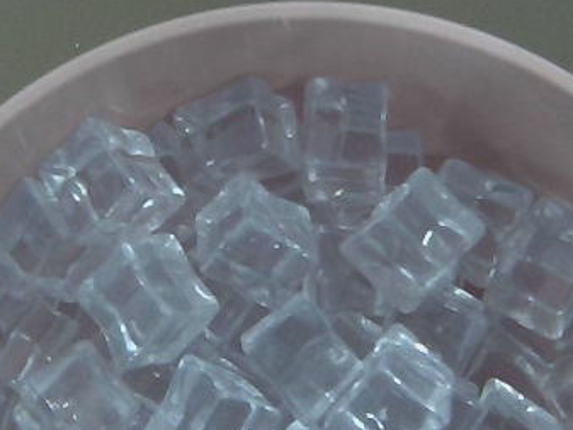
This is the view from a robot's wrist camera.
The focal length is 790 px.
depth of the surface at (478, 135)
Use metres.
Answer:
About 0.192 metres from the camera.
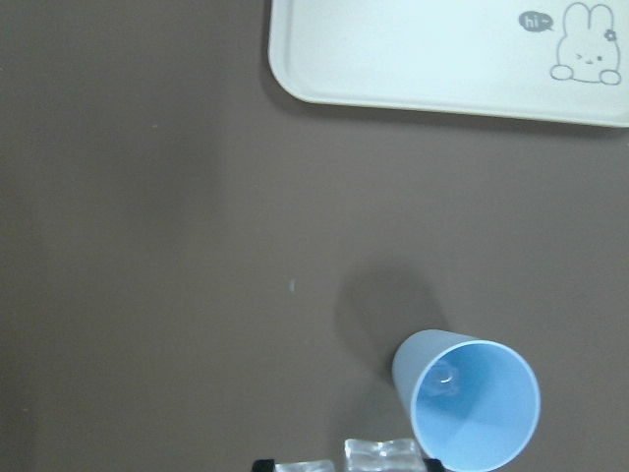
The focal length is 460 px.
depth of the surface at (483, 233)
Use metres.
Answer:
About 0.346 metres from the camera.
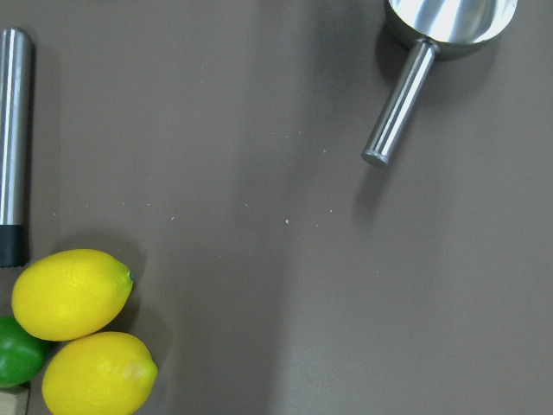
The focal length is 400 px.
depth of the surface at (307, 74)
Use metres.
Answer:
About 0.338 metres from the camera.
